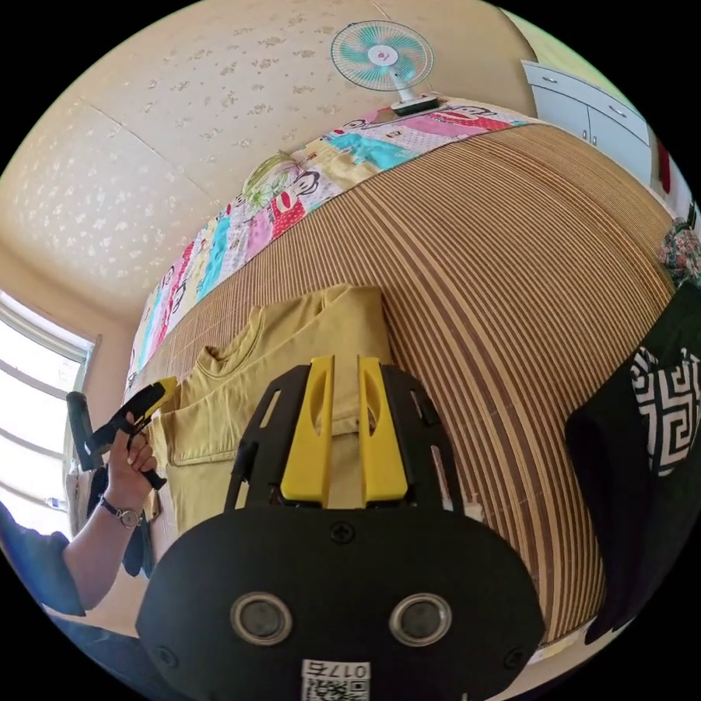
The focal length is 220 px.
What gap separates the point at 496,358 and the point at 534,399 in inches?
2.08

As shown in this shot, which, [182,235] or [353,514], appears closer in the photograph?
[353,514]

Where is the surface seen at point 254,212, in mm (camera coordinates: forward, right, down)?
(676, -351, -518)

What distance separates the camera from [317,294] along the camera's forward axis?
311mm

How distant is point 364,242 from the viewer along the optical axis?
32.1cm

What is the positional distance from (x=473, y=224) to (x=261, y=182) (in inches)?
31.54

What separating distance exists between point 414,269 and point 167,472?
60.4 cm

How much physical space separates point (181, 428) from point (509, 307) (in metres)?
0.56

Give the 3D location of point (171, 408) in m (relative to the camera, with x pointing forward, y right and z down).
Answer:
(0.373, -0.394, 0.121)

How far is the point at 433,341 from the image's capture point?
0.712 feet

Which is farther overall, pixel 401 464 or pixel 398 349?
pixel 398 349

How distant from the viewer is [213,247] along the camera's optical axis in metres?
0.73

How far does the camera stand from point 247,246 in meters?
0.58

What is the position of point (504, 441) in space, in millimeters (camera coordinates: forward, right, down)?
(154, 136, 77)

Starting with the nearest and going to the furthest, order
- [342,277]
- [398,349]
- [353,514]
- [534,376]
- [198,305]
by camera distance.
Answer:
1. [353,514]
2. [534,376]
3. [398,349]
4. [342,277]
5. [198,305]

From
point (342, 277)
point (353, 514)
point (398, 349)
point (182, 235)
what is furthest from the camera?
point (182, 235)

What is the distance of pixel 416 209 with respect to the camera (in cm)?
29.9

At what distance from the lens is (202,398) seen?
13.77 inches

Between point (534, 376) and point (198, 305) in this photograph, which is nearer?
point (534, 376)

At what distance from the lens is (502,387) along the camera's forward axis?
17.1 centimetres

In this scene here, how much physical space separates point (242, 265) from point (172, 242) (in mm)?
995

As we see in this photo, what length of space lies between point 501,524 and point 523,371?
5.50 inches

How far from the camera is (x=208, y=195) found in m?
0.84
